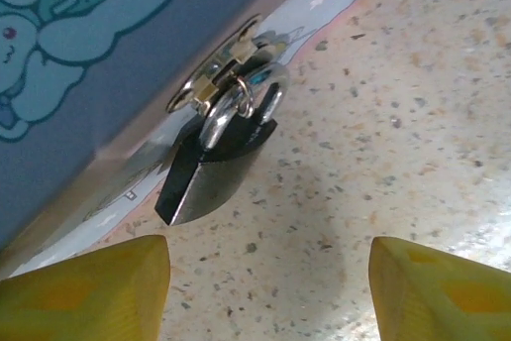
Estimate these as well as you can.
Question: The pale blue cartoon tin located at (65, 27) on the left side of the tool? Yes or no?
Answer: yes

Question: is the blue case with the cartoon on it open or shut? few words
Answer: shut, with a lock on it

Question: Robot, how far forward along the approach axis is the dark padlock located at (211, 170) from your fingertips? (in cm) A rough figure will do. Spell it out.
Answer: one centimetre

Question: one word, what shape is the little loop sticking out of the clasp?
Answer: ring

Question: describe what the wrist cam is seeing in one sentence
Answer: A blue case with cartoon art and a metal clasp held by a small padlock sits on a speckled stone-like surface, with two yellow gripper fingers at the bottom edge.

